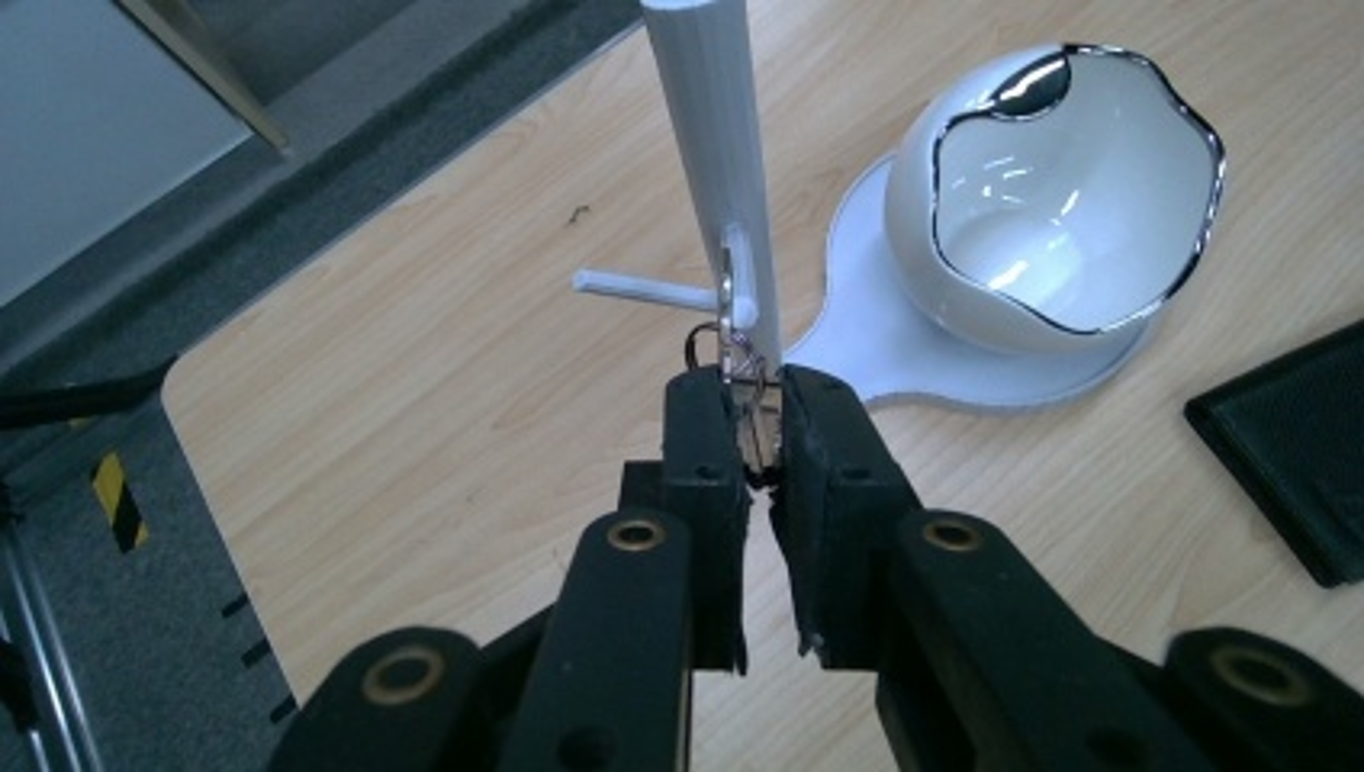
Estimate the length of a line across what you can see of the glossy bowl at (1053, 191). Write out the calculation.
Actual size ~ 13.9 cm
Opposite edges: (933, 319), (1168, 84)
Size in the image = sqrt((1168 - 933)**2 + (319 - 84)**2) = 332 px
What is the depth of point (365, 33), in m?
1.42
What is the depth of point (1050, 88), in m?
0.28
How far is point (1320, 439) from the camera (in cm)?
30.5
